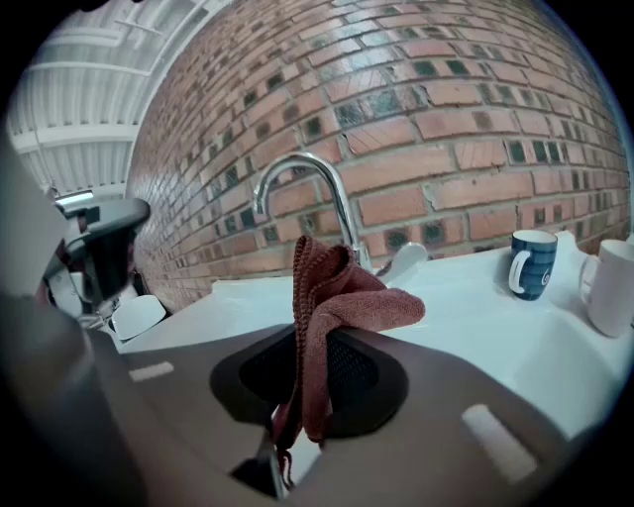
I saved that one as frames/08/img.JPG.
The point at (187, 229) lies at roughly fifty centimetres from the camera.
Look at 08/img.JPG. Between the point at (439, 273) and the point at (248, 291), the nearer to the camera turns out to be the point at (439, 273).
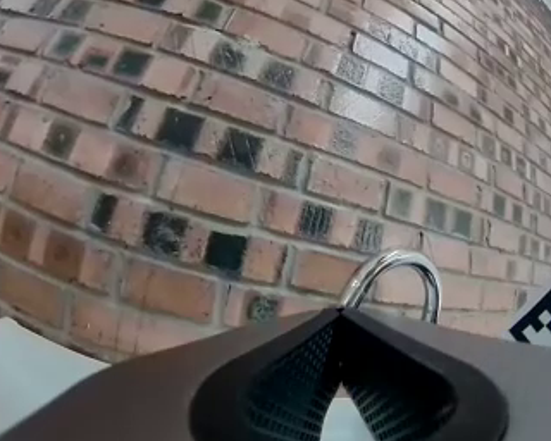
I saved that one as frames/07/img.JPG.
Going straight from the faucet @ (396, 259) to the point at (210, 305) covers twenty-two centimetres.
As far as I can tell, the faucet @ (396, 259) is twenty-five centimetres from the camera.
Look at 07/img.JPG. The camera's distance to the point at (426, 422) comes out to six centimetres.
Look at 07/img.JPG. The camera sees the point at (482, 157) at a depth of forty centimetres.
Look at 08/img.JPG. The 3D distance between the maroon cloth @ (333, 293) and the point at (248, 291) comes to thirty-five centimetres.
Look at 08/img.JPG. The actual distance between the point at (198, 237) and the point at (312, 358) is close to sixty centimetres.
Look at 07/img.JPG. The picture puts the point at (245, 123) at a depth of thirty-two centimetres.
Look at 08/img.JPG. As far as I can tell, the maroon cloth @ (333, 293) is ten centimetres from the camera.
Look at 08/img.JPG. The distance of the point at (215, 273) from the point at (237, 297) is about eighteen centimetres.
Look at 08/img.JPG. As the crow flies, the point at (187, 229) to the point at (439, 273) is eighty centimetres.
